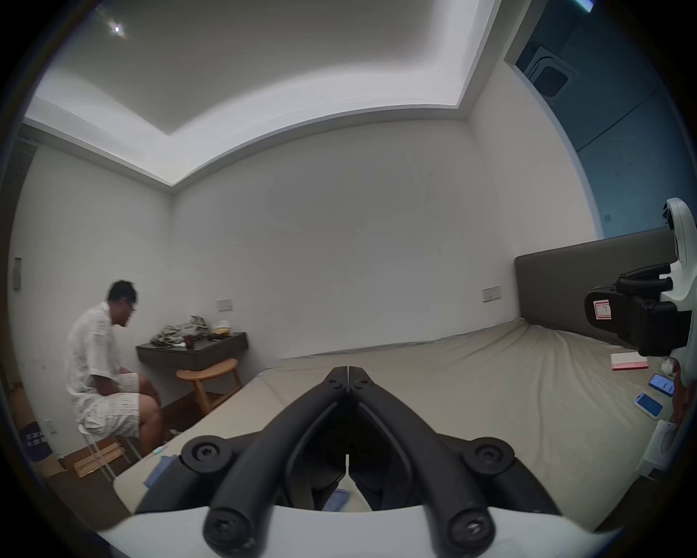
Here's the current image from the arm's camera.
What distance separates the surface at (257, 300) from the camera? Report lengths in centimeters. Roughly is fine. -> 157
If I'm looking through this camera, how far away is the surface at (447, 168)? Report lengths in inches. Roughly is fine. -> 56
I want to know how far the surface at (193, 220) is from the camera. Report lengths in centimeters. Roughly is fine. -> 167
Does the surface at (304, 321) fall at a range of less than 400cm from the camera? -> yes
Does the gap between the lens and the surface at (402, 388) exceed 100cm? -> no
